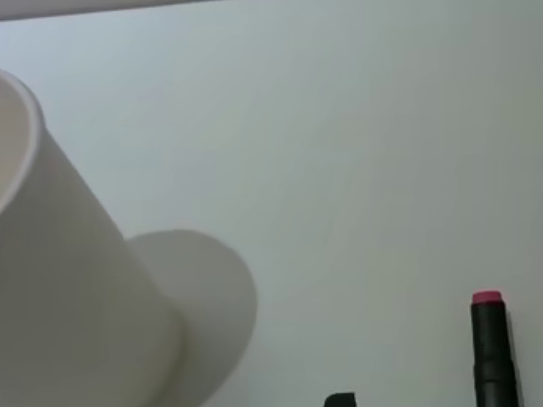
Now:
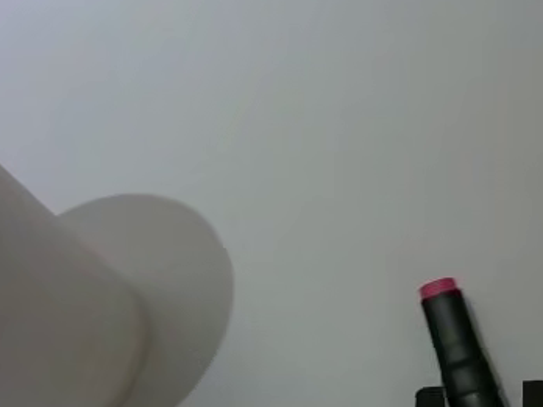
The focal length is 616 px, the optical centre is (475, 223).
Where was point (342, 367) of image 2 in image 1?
[345, 373]
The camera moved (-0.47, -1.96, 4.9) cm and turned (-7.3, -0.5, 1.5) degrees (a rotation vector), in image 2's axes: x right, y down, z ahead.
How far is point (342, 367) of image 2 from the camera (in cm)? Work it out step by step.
Match in image 1: (345, 373)
Lens distortion: small
Corrected for the turn = (345, 373) rotated by (7.3, 0.5, -1.5) degrees = (356, 295)
Shift in y = 295 − 367 = -72 px
Pixels from centre = 295 − 223 = 72 px
Depth = (focal length × move down − pixels from centre × move ahead) ÷ shift = (616 × (-1.96) − 72 × 4.9) ÷ (-72) = (-1207.36 − 352.8) ÷ (-72) = -1560.16 ÷ (-72) = 21.7 cm
